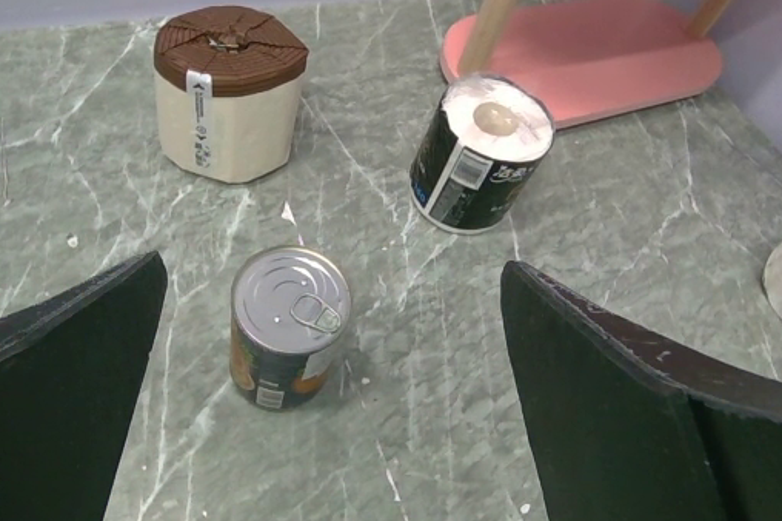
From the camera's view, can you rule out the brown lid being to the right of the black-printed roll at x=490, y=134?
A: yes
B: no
A
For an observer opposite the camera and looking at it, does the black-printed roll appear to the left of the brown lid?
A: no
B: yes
B
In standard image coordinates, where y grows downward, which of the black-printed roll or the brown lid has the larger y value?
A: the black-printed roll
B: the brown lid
A
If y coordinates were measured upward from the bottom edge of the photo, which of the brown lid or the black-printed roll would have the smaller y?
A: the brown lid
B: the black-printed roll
B
